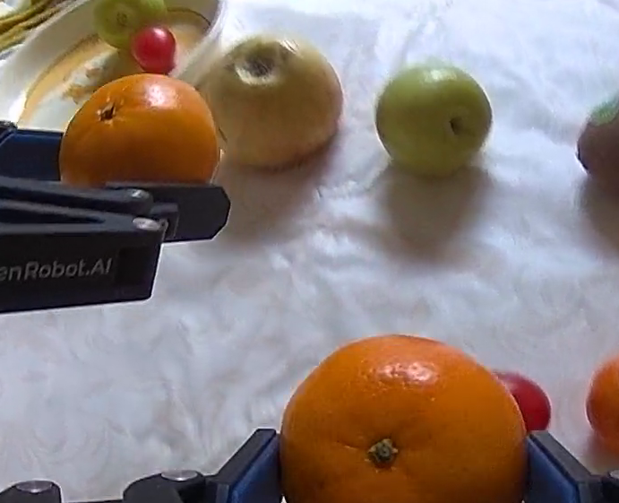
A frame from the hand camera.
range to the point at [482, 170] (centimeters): 31
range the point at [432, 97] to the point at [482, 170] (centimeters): 5
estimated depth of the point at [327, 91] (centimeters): 33
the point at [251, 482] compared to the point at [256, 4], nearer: point at [251, 482]
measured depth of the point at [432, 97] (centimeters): 29
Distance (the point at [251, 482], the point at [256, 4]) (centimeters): 41
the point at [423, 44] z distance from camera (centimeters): 38
